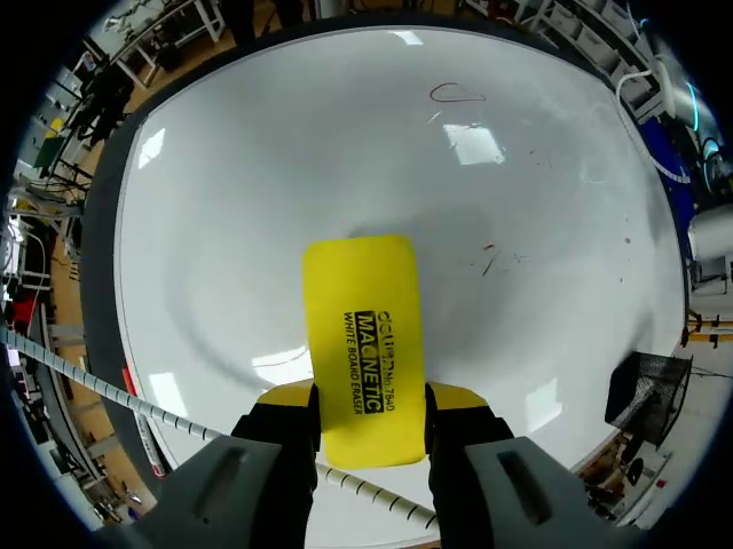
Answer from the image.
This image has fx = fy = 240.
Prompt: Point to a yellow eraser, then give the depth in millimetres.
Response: 361,342, 94mm

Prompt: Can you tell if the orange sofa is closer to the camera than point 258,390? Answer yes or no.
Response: no orange sofa in view

